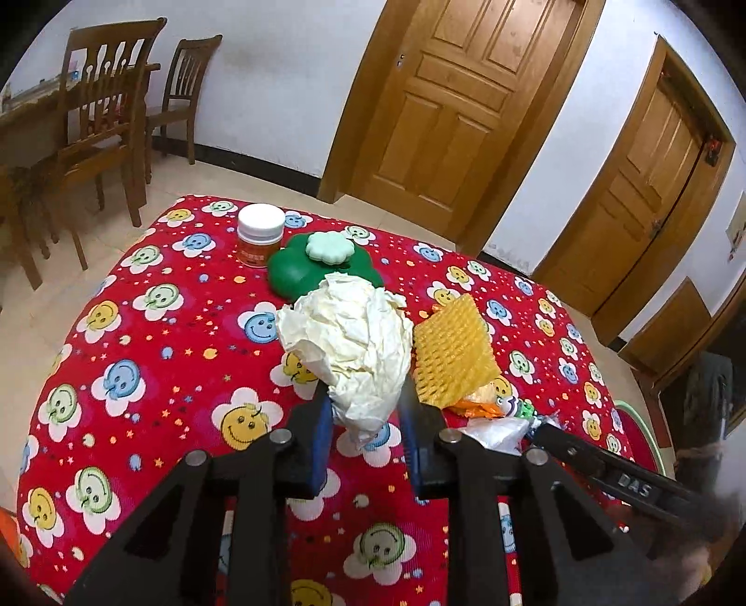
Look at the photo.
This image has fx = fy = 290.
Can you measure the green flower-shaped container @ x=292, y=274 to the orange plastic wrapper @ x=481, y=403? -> roughly 16.5 centimetres
